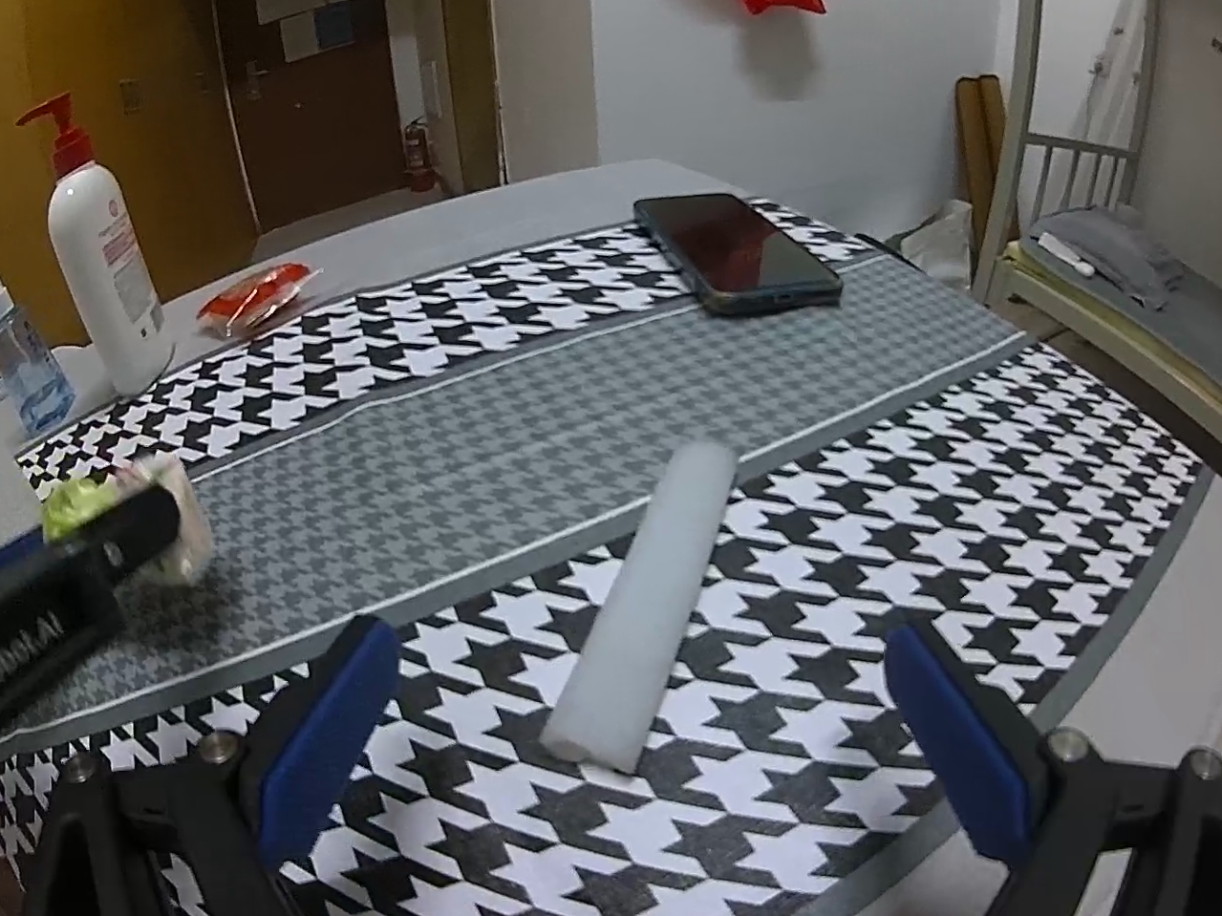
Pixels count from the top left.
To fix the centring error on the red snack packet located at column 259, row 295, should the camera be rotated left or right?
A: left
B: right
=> A: left
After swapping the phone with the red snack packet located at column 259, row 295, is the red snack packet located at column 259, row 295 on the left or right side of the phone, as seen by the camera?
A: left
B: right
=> B: right
